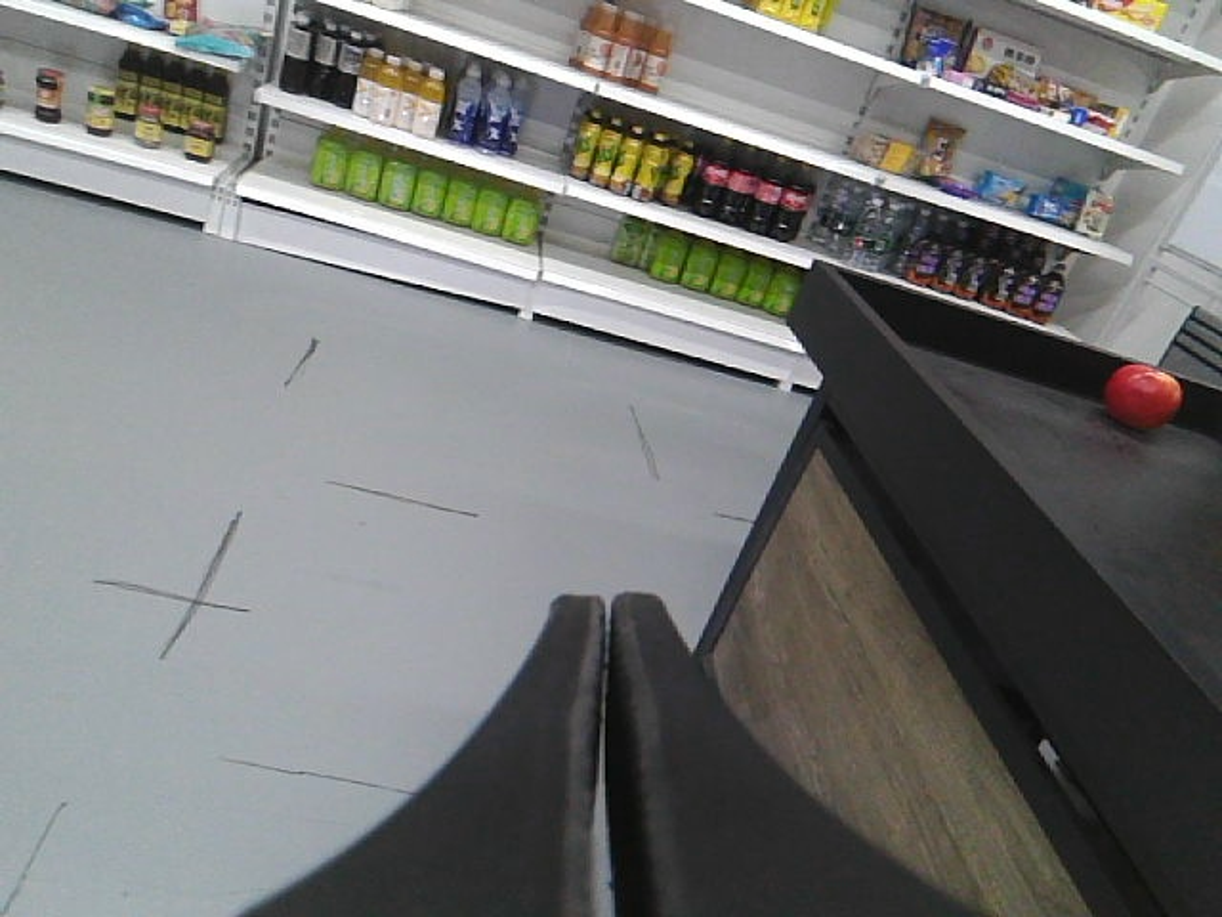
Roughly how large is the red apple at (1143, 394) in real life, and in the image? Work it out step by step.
Actual size ~ 8.8 cm
Edge pixels: (1128, 425), (1156, 369)
Size in pixels = sqrt((1156 - 1128)**2 + (425 - 369)**2) = 63 px
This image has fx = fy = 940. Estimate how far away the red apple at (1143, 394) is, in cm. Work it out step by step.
Distance from the camera = focal length * actual size / size in pixels = 940 * 8.8 / 63 = 131.3 cm
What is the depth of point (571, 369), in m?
2.760
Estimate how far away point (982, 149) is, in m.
3.286
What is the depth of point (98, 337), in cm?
207.4
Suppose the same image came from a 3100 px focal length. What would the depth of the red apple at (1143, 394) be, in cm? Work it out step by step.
Distance from the camera = focal length * actual size / size in pixels = 3100 * 8.8 / 63 = 433.0 cm
